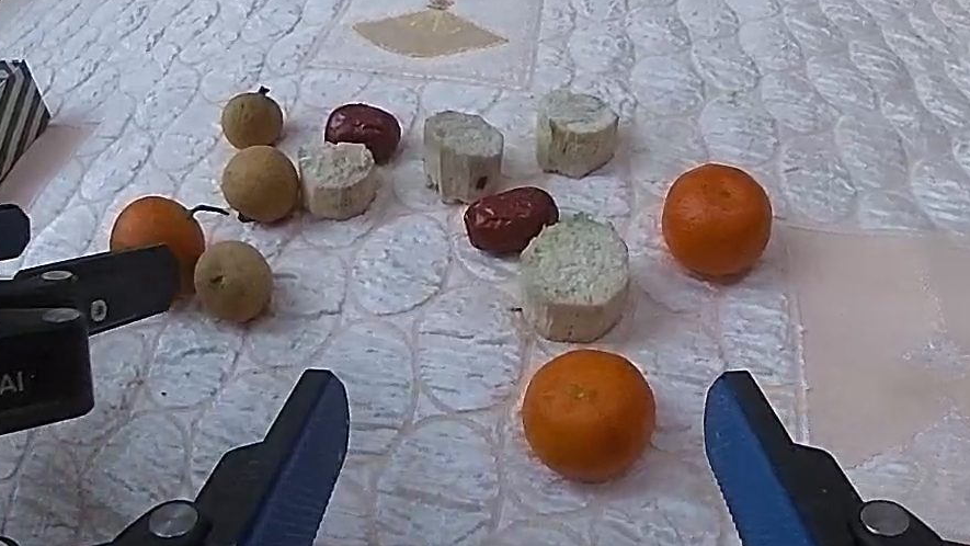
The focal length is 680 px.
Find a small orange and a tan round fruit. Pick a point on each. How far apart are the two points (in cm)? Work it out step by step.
Small orange: pixel (585, 405), depth ≈ 15.0 cm
Tan round fruit: pixel (263, 188), depth ≈ 21.5 cm
Gap in the image plane ≈ 11.3 cm
Depth gap = 21.5 − 15.0 = 6.5 cm
Distance = √(gap in the image plane² + depth gap²) = √(11.3² + 6.5²) = 13.0 cm
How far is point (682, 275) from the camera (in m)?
0.204
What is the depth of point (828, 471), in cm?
8.2
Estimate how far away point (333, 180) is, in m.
0.220
